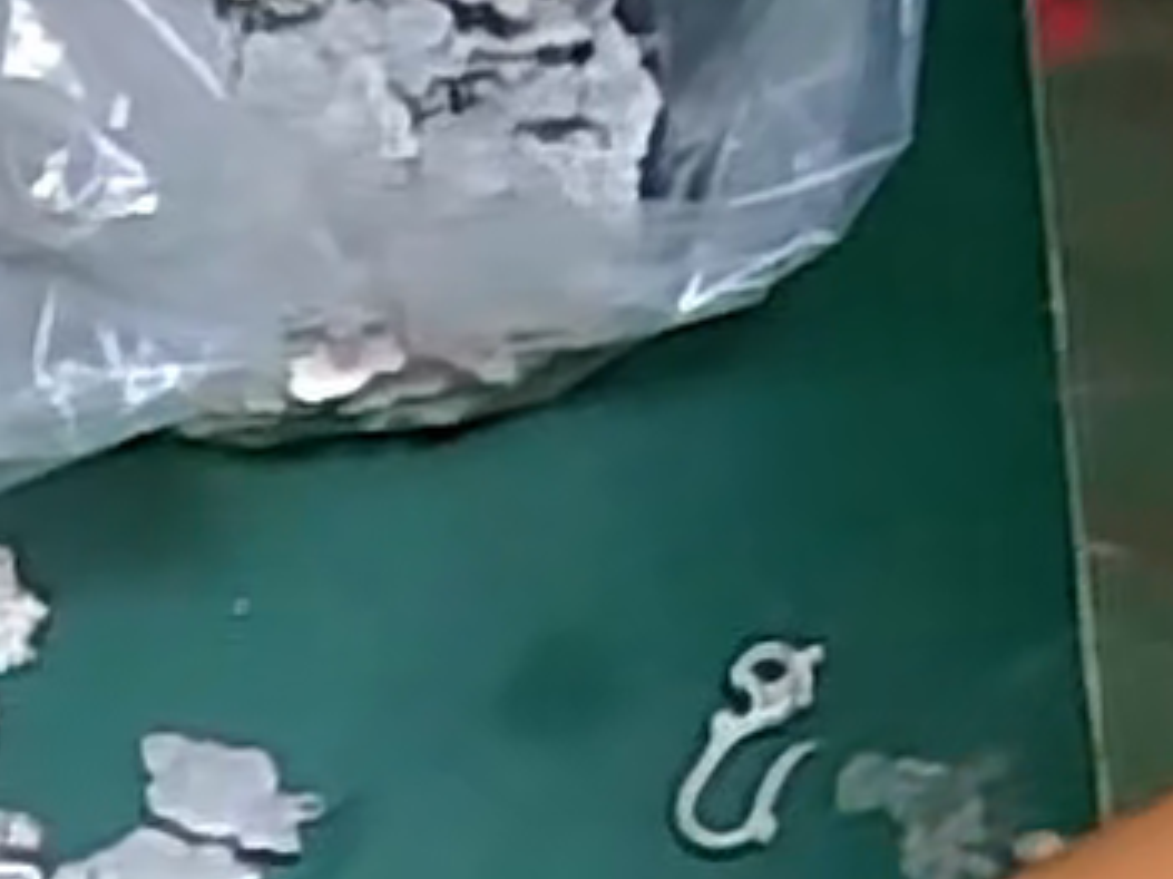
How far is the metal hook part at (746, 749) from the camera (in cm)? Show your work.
Endpoints: (801, 642), (705, 858)
Real size ≈ 4.8 cm
Size in the image = √((801 - 705)² + (858 - 642)²) = 236 px
Focal length ≈ 2570 px
Depth = focal length × real size / size in the image = 2570 × 4.8 / 236 = 52.3 cm
